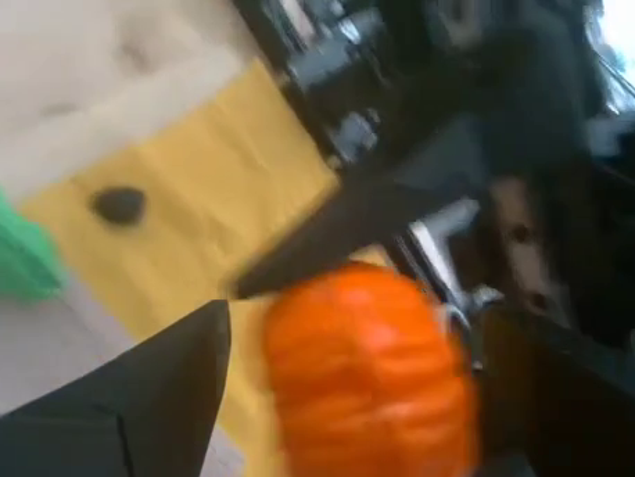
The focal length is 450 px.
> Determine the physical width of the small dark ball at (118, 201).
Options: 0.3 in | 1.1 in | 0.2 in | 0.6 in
1.1 in
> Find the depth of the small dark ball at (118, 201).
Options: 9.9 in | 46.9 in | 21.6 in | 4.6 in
9.9 in
